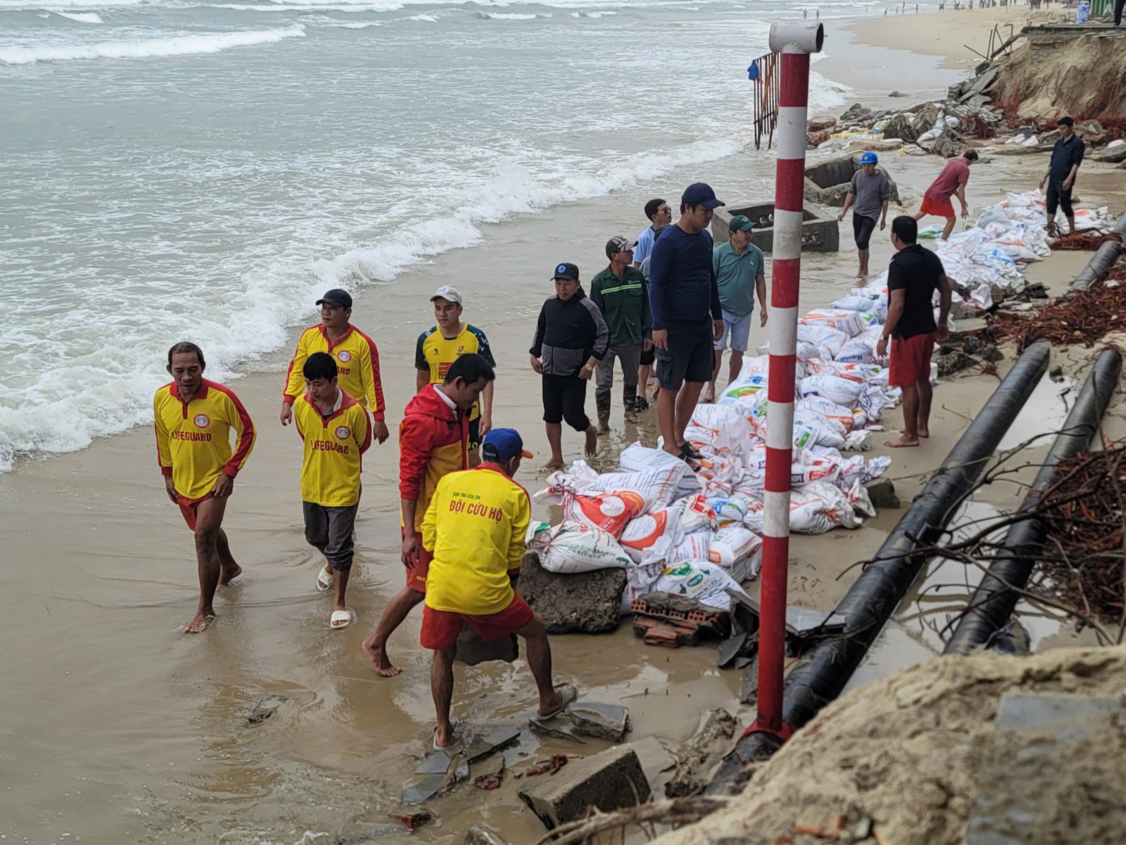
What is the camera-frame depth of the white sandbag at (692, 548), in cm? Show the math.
Edge pixels: (667, 562), (712, 532)
Physical span across the line of sight ~ 30.5 cm
Span in pixels = sqrt((712 - 667)**2 + (562 - 532)**2) = 54 px
Focal length ~ 1050 px
Distance from the camera = focal length * physical span / span in pixels = 1050 * 30.5 / 54 = 593.1 cm
